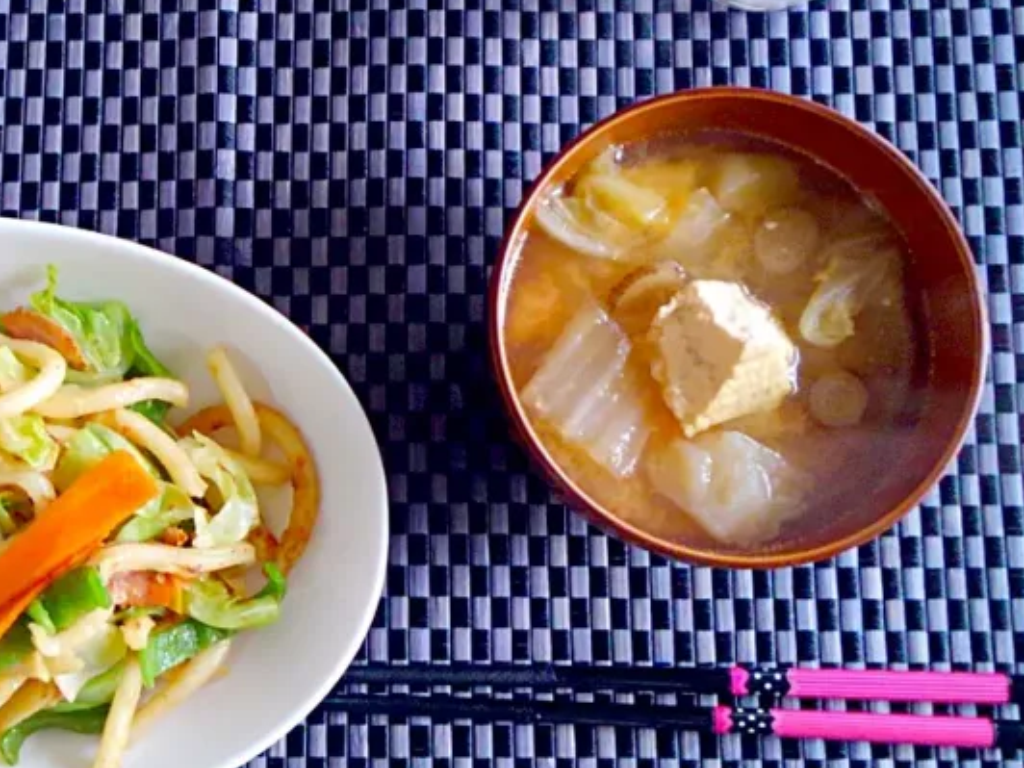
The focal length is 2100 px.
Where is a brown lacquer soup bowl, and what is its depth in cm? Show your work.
Position in the image: (732, 339)
Edge pixels: (512, 220), (963, 435)
Span in the image = sqrt((963 - 512)^2 + (435 - 220)^2) = 500 px
Real span ≈ 11.9 cm
Depth = focal length * real span / span in the image = 2100 * 11.9 / 500 = 50.0 cm
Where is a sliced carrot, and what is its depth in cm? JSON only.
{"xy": [60, 534], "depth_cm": 49.1}
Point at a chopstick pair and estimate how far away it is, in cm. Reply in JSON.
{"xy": [722, 711], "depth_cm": 52.7}
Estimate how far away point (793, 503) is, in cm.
50.0
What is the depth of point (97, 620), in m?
0.49
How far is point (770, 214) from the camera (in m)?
0.51
